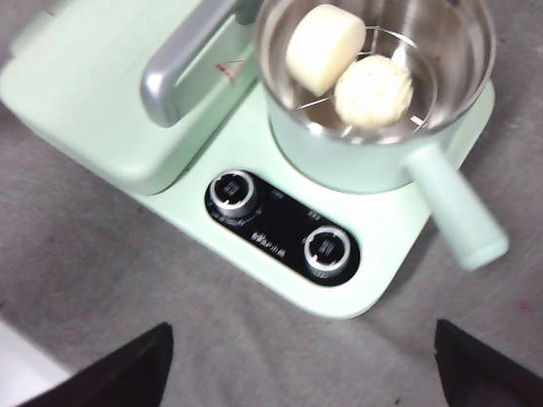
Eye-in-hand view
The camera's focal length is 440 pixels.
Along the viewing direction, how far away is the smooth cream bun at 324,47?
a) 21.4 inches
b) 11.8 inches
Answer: b
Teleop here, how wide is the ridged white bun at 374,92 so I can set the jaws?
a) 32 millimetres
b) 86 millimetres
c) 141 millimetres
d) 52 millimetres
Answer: d
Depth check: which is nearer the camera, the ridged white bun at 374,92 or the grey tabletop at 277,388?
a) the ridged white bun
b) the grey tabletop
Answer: a
